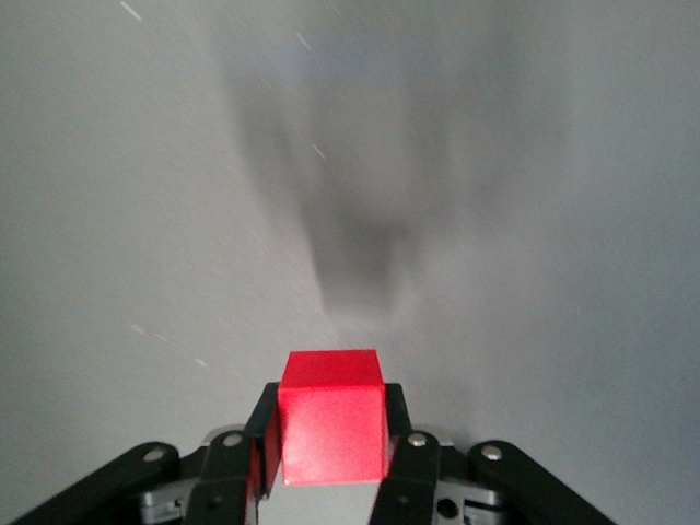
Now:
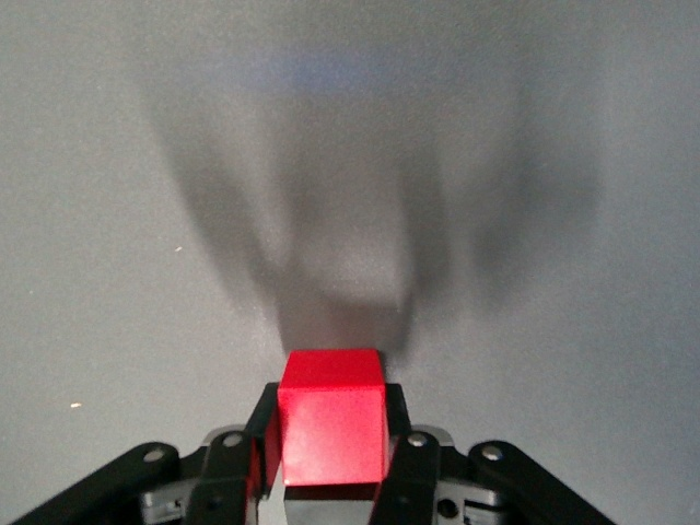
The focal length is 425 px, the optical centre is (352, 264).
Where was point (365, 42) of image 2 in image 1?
[491, 237]
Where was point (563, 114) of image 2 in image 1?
[610, 281]
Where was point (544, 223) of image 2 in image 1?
[594, 345]
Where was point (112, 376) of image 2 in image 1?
hidden
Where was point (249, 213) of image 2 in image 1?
[402, 333]
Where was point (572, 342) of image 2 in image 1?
[609, 422]
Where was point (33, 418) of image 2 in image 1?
hidden
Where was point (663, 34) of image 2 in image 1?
[672, 240]
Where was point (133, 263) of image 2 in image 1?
hidden
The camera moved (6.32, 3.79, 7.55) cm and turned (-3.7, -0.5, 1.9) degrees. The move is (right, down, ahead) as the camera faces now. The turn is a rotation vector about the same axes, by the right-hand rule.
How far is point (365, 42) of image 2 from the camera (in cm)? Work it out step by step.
Same point in image 1: (491, 237)
Lens distortion: small
Without the rotation = (491, 237) rotated by (3.7, 0.5, -1.9) degrees = (495, 204)
Disparity in y = 204 - 42 = 162 px
Pixels from centre = 204 - 264 = -60 px
Depth = (focal length · move down - pixels from centre · move ahead) / disparity = (425 · 3.79 - (-60) · 7.55) / 162 = (1610.75 - (-453)) / 162 = 2063.75 / 162 = 12.7 cm
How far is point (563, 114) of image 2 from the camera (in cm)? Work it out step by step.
Same point in image 1: (610, 281)
Lens distortion: small
Without the rotation = (610, 281) rotated by (3.7, 0.5, -1.9) degrees = (615, 245)
Disparity in y = 245 - 114 = 131 px
Pixels from centre = 245 - 264 = -19 px
Depth = (focal length · move down - pixels from centre · move ahead) / disparity = (425 · 3.79 - (-19) · 7.55) / 131 = (1610.75 - (-143.45)) / 131 = 1754.2 / 131 = 13.4 cm
